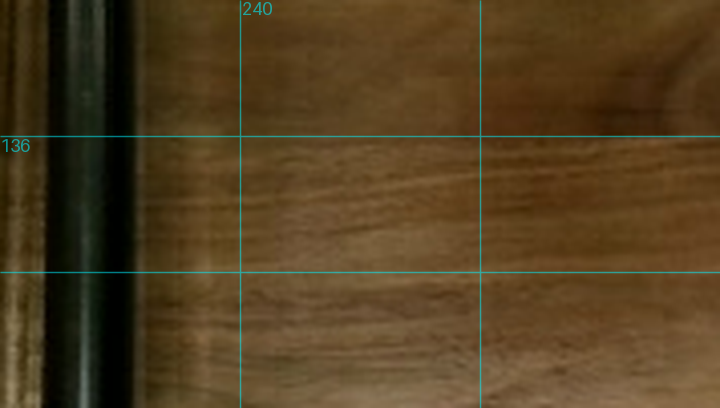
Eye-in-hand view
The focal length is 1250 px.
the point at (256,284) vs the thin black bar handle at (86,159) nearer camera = thin black bar handle at (86,159)
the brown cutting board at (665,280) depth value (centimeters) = 37
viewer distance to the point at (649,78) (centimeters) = 39
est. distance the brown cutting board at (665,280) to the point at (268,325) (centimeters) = 12
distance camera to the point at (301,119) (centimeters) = 40
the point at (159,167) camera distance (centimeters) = 40
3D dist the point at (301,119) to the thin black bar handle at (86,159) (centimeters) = 9
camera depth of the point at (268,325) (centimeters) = 39
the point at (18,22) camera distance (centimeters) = 41
